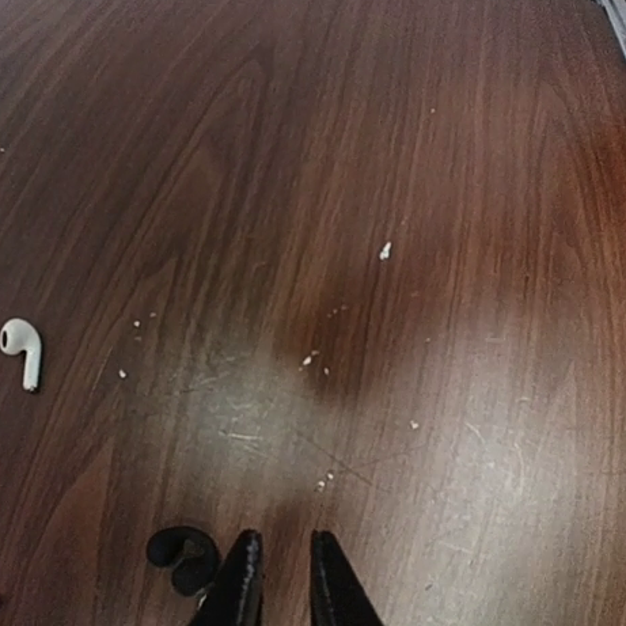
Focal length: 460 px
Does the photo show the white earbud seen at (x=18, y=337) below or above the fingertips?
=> Above
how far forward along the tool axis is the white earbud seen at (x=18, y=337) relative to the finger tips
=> Approx. 8.8 centimeters
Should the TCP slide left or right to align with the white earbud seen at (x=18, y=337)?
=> Left
